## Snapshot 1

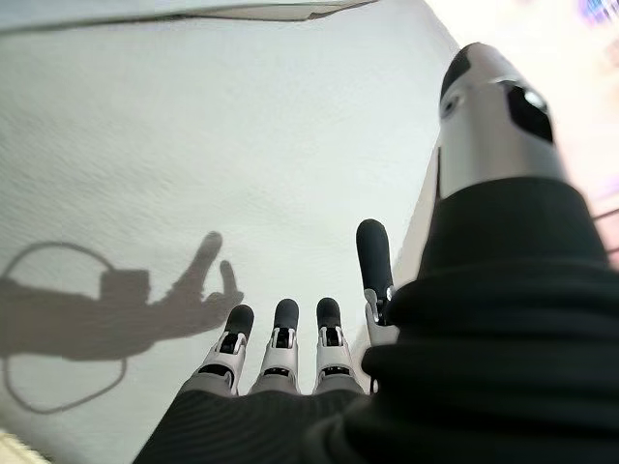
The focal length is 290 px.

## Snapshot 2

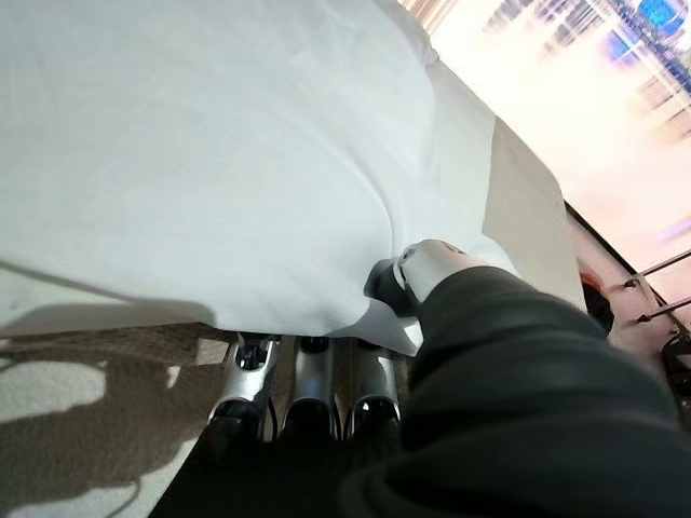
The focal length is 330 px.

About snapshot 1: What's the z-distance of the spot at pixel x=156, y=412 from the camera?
Along the camera's viewing axis, the spot at pixel x=156, y=412 is 25.8 cm out.
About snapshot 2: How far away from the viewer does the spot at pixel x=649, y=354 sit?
From where the picture was taken, the spot at pixel x=649, y=354 is about 226.0 cm away.
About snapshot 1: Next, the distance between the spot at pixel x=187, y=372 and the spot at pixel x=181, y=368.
Between the spot at pixel x=187, y=372 and the spot at pixel x=181, y=368, the distance is 0.6 cm.
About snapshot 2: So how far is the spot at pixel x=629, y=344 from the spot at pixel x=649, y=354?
Straight-line distance, the spot at pixel x=629, y=344 to the spot at pixel x=649, y=354: 20.4 cm.
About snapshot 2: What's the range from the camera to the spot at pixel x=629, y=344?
The depth of the spot at pixel x=629, y=344 is 220.5 cm.
